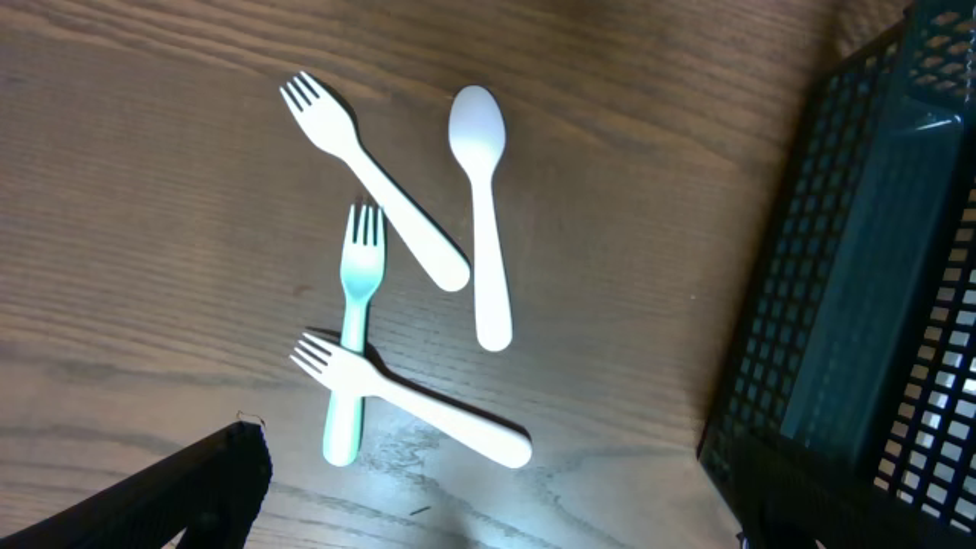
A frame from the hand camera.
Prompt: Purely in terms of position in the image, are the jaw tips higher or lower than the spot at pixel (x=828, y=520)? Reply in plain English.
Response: The jaw tips are higher in the image.

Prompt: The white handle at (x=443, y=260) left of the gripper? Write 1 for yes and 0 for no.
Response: 1

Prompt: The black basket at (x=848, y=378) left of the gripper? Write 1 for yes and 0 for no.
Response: 0

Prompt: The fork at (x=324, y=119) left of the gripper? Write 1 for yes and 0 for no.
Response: 1

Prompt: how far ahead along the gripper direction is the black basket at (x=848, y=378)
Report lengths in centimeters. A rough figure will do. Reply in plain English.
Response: The approach depth from the fingertips to the black basket at (x=848, y=378) is about 18 cm.

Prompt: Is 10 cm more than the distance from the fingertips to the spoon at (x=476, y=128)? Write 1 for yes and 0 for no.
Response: 0

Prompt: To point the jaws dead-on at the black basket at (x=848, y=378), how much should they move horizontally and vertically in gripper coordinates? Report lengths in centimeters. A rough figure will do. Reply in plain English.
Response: Aligning the claw with the black basket at (x=848, y=378) in the gripper frame takes 23 cm to the right and 13 cm down.

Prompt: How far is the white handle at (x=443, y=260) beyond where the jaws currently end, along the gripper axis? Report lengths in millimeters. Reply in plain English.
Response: Measured along the approach axis, the fingertips are short of the white handle at (x=443, y=260) by 204 mm.

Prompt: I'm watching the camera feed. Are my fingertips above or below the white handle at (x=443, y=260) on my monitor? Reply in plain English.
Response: The fingertips appear below the white handle at (x=443, y=260) in the picture.

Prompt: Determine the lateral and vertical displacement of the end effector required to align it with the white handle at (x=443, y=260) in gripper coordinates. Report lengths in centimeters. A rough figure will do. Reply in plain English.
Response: To line the gripper up with the white handle at (x=443, y=260) in its own frame, it should move 3 cm to the left and 5 cm down.

